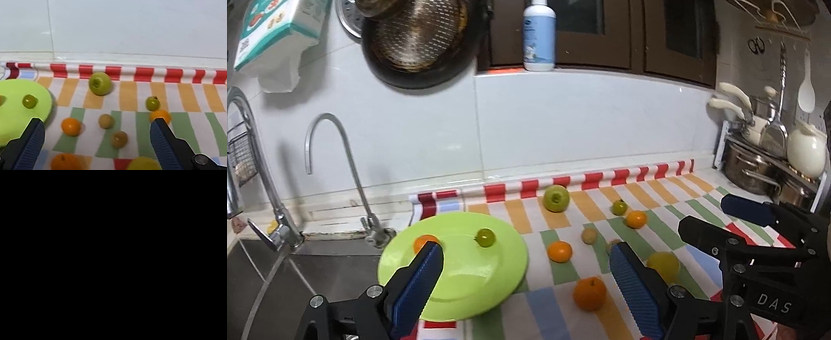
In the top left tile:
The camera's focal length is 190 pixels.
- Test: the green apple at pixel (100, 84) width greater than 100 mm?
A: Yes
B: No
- B
